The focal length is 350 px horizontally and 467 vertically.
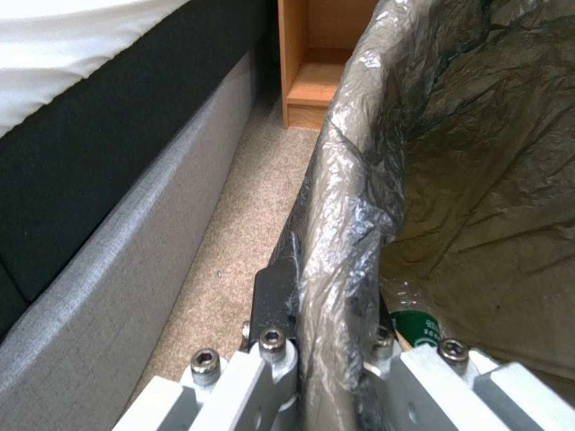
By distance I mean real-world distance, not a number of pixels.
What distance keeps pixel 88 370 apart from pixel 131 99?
0.255 metres

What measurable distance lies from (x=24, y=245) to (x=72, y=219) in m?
0.057

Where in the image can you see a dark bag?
[483,149]

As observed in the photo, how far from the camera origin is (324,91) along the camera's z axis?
3.154 feet

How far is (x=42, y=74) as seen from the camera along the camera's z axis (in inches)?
12.13

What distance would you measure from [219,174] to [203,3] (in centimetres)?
25.7

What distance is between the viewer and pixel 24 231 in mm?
340

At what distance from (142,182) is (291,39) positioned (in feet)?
1.935

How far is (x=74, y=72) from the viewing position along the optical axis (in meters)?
0.343

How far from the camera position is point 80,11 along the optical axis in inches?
13.47

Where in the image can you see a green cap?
[417, 328]

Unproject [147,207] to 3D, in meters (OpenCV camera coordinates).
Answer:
(-0.196, -0.008, 0.489)

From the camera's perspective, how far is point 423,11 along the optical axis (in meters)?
0.157

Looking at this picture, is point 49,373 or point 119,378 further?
point 119,378

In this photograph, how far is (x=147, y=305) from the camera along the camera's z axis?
50.7 cm

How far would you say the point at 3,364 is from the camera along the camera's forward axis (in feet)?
1.076

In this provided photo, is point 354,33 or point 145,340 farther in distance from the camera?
point 354,33

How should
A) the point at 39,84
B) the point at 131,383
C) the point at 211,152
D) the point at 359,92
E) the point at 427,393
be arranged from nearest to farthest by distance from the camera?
the point at 427,393 → the point at 359,92 → the point at 39,84 → the point at 131,383 → the point at 211,152

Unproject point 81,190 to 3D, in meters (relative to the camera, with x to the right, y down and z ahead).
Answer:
(-0.237, -0.022, 0.398)
